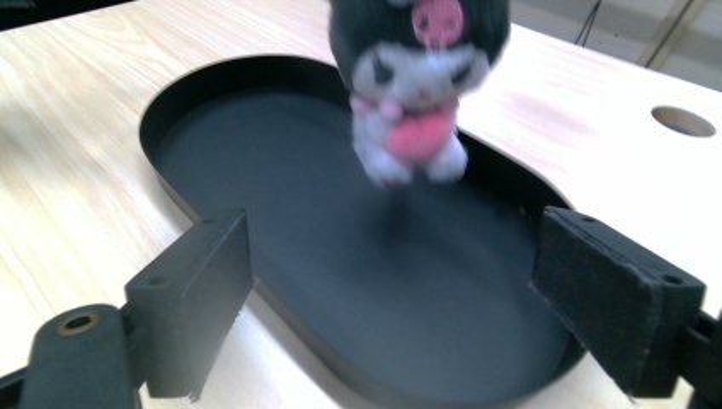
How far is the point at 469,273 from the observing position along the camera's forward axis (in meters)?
0.200

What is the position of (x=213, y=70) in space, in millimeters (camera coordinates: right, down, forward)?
(-112, -102, 283)

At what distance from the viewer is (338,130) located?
0.280m

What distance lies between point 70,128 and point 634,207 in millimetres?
399

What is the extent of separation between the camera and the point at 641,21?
111.0cm

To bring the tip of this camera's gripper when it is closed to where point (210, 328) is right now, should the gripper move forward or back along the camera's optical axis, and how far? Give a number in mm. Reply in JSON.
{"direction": "back", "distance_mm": 35}

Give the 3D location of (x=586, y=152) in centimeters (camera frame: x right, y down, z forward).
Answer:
(17.5, -4.0, 28.5)

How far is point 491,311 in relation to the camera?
0.609ft

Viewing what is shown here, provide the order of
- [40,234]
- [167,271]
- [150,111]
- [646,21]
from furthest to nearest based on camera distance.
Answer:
[646,21]
[150,111]
[40,234]
[167,271]

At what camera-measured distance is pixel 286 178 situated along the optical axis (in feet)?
0.804

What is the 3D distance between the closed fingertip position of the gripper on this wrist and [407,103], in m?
0.068

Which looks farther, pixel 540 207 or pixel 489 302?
pixel 540 207

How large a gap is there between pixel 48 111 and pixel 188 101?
10.8cm

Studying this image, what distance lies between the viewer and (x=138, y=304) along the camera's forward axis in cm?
6.5

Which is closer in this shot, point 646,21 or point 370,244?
point 370,244

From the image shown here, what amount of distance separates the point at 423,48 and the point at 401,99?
2.2 centimetres

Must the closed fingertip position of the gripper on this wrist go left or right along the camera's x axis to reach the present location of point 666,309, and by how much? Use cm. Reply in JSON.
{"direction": "right", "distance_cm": 3.9}

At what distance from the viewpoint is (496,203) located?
235mm

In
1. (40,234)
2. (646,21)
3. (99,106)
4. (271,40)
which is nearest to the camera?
(40,234)

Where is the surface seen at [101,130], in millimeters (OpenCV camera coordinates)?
(-189, -54, 268)

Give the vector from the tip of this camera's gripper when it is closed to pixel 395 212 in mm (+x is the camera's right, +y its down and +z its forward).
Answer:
(13, -2, 116)

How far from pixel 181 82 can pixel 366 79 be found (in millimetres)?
178

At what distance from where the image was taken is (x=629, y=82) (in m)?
0.363

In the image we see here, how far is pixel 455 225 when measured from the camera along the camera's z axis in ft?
0.730

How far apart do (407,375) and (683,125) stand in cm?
33.3

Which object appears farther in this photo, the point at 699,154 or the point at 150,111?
the point at 699,154

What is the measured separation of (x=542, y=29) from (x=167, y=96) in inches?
53.78
